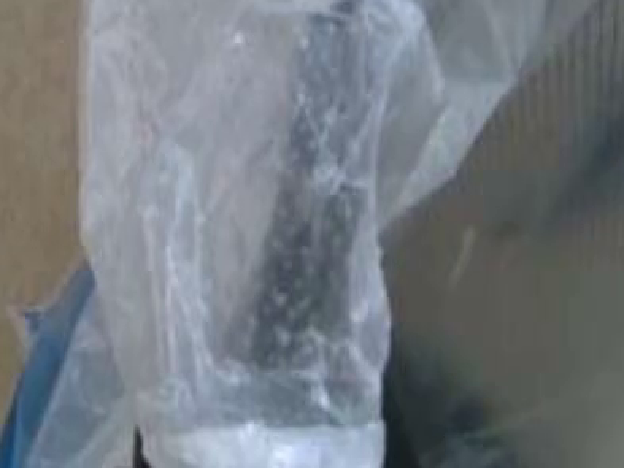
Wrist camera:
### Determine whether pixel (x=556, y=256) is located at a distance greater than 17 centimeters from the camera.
yes

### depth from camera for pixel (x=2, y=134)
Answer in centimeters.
~46.4 centimeters

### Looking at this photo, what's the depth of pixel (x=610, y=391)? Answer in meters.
~0.256 meters

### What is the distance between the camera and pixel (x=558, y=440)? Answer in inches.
~10.6 inches

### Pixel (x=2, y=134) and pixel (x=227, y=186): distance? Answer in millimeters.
~406 millimeters

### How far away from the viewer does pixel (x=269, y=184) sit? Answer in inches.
~3.9 inches

